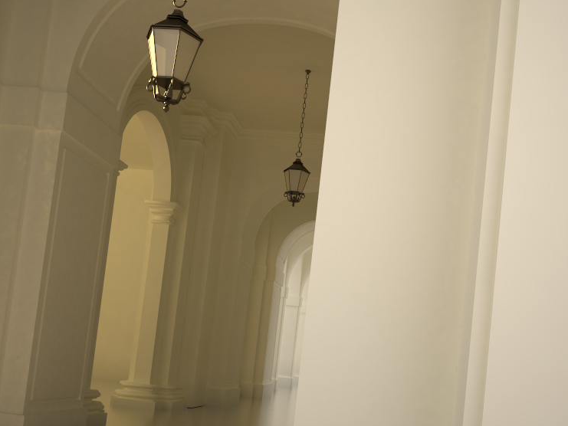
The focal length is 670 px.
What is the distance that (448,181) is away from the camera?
2.41 m

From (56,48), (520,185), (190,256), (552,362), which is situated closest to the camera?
(552,362)

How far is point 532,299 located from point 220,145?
14.0 m

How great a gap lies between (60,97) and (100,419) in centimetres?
503

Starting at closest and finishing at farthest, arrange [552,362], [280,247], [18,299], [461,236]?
[552,362] < [461,236] < [18,299] < [280,247]

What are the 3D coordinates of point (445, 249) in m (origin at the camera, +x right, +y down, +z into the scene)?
(0.57, 0.13, 2.36)

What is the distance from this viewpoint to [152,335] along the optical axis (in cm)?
1370

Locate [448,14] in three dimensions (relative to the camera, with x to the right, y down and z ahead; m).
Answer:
(0.60, -0.72, 2.55)

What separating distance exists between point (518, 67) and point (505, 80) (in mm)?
53

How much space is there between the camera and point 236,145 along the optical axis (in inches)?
654

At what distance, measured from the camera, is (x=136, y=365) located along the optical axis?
13620 millimetres

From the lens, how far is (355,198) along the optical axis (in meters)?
2.45

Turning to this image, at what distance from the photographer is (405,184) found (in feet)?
7.98

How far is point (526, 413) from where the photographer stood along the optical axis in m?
1.82

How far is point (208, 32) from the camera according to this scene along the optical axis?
1191 cm

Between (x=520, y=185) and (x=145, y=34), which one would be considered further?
(x=145, y=34)

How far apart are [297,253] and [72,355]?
701 inches

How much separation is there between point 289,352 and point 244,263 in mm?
13082

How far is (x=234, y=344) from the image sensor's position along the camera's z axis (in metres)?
16.0

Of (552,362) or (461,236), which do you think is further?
(461,236)

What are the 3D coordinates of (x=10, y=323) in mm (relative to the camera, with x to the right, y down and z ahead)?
(-2993, 1216, 7404)

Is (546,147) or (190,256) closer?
(546,147)

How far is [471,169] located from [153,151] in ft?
39.9
